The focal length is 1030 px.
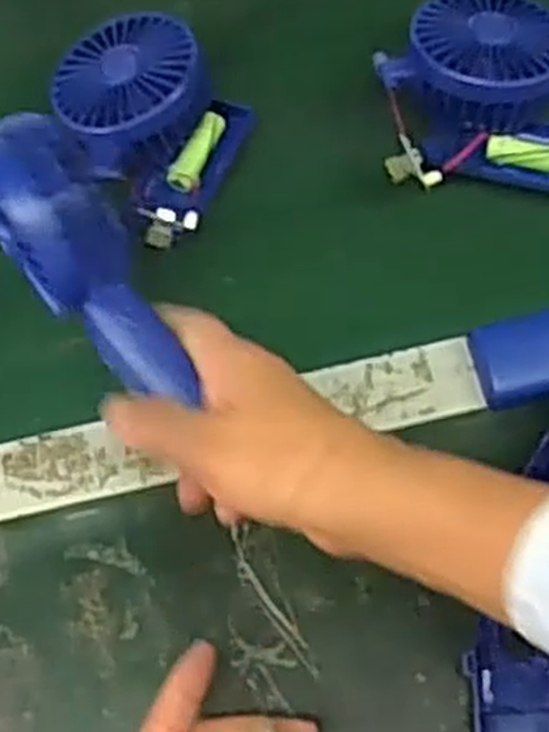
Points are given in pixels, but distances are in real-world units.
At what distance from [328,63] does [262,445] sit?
325 mm

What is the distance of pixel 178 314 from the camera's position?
441 mm

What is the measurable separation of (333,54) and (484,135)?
0.122 m

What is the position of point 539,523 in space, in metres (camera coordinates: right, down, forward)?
(0.090, 0.054, 0.352)

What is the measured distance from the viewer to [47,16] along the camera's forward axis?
0.652 m

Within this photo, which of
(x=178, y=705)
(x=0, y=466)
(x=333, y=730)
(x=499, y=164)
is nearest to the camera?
(x=178, y=705)

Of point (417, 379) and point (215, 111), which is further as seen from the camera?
point (215, 111)

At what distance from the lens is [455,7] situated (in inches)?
22.20

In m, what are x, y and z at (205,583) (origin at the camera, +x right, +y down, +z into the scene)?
(-0.034, 0.105, 0.492)

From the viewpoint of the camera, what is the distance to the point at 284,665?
47.5cm

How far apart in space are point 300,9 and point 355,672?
398mm

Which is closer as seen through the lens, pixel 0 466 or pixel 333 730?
pixel 333 730

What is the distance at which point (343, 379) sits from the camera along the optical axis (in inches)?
20.57

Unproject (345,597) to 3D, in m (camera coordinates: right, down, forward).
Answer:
(0.033, 0.110, 0.485)

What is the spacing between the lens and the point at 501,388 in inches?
19.89

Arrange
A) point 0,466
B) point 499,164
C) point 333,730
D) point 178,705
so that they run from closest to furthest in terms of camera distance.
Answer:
point 178,705 < point 333,730 < point 0,466 < point 499,164

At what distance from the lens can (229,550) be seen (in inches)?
19.55

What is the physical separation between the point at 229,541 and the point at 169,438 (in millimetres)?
114

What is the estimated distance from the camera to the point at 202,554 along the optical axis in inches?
19.56

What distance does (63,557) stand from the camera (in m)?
0.499

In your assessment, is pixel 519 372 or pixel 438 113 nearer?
pixel 519 372

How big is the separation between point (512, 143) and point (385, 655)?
28.5 centimetres

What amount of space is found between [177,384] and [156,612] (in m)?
0.131
